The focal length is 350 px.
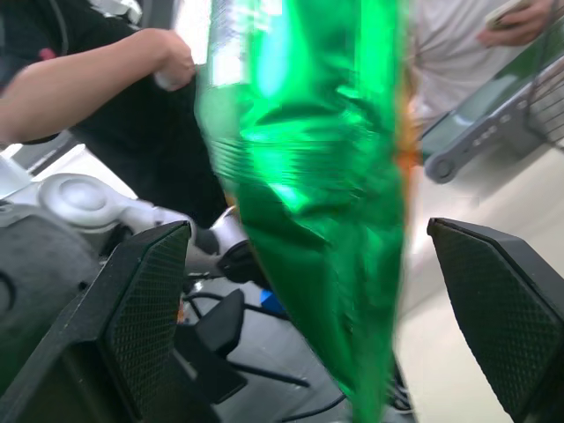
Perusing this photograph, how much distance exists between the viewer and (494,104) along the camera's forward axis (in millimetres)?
417

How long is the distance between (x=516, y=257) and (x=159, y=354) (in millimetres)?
78

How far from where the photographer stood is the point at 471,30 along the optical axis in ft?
2.763

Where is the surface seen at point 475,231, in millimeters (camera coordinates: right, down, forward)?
(47, 5, 82)

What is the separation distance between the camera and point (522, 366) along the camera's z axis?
0.065 meters

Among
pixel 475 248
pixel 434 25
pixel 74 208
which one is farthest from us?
pixel 434 25

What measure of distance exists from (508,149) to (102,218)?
18.96 inches

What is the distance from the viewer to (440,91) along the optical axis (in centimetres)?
91.3

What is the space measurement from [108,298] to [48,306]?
17.8cm

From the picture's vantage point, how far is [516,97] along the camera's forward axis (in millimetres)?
395

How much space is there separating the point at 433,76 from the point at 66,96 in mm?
855

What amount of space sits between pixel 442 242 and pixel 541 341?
0.038 m

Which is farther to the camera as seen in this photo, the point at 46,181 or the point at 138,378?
the point at 46,181

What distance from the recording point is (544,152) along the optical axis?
0.398 metres

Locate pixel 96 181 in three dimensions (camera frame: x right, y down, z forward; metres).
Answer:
(-0.160, -0.026, 0.303)

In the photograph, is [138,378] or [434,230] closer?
[138,378]

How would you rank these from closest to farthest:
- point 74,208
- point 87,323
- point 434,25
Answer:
point 87,323
point 74,208
point 434,25

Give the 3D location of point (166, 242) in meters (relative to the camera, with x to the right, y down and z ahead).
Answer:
(-0.027, 0.008, 0.084)

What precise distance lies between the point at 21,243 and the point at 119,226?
89mm

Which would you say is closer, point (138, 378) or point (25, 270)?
point (138, 378)

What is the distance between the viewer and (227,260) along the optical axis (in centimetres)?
38.6

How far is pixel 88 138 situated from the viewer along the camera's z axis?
0.846 metres

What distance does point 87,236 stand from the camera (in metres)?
0.268
